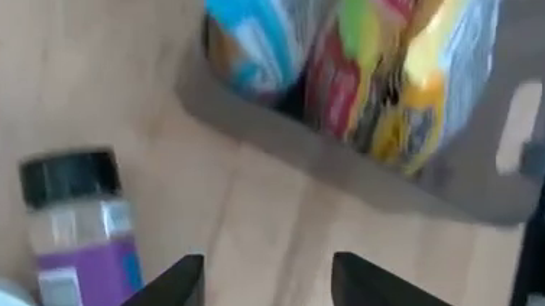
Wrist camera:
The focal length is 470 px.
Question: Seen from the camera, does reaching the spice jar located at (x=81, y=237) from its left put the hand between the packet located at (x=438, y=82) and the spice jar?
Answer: no

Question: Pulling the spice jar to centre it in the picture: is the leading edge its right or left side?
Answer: right

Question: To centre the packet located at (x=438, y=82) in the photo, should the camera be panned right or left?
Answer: right

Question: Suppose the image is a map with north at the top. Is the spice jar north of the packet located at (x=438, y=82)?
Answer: no

